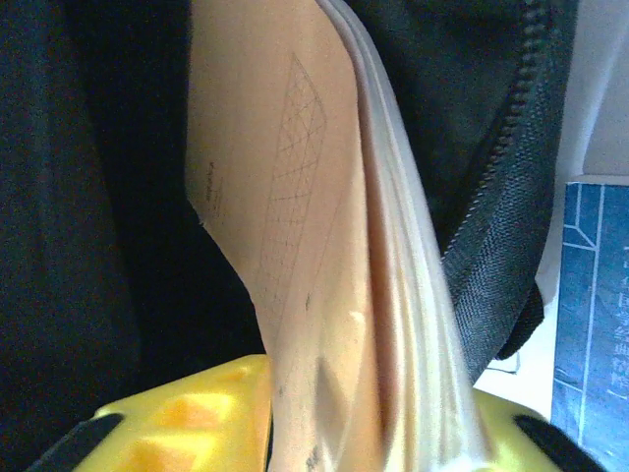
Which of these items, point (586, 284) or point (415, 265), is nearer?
point (415, 265)

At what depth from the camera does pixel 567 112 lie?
0.106 m

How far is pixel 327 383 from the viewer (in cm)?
7.5

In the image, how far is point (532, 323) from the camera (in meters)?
0.130

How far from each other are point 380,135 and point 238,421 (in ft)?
0.181

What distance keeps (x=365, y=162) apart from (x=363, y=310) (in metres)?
0.027

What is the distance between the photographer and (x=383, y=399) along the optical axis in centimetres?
6.3

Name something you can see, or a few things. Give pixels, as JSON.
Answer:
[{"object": "tan kraft notebook", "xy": [286, 197]}]

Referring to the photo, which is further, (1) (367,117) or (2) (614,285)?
(2) (614,285)

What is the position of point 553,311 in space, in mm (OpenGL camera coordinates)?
(80, -25, -126)

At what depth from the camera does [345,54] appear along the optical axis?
77 millimetres

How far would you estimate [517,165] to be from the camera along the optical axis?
9.3 cm

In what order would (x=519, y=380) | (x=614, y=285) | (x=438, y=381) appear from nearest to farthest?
(x=438, y=381) < (x=614, y=285) < (x=519, y=380)

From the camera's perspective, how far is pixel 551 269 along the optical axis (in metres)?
0.122

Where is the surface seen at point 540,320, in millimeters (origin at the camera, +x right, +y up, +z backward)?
(78, -29, -129)

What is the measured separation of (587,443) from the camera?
0.432 feet

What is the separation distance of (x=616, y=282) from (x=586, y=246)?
0.013m

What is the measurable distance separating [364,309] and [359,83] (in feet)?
0.139
